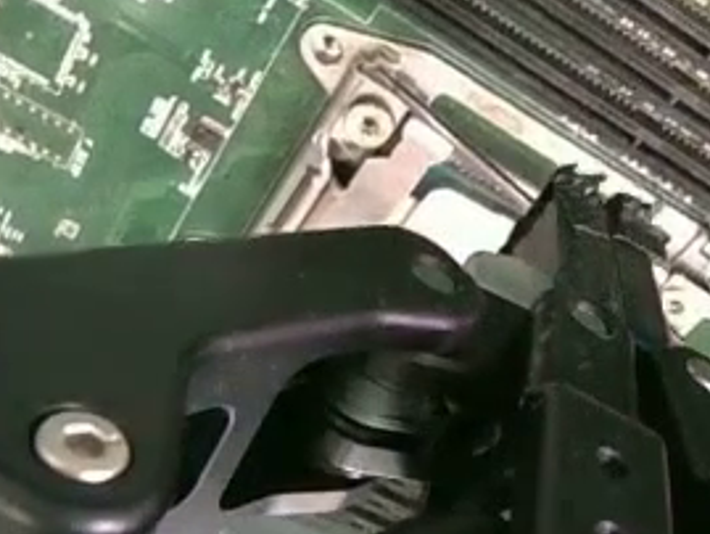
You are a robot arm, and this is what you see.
[request] From pixel column 246, row 270, how far is pixel column 204, row 493, in mm?
[reply] Approx. 20 mm.
[request] I'm trying to figure out how much farther back pixel column 413, row 88 is than pixel column 246, row 270. Any idea, in mm?
[reply] Approx. 87 mm.
[request] pixel column 204, row 493 further from lens than pixel column 59, row 210
[reply] No.
[request] Q: distance between pixel column 59, row 210 and pixel column 186, row 458, in mm?
[reply] Approx. 136 mm.
[request] Distance, pixel column 579, row 104 to pixel column 603, row 347, in mm?
[reply] Approx. 76 mm.
[request] Is the separation between pixel column 186, row 458 and the camera under 230 mm?
[reply] Yes.
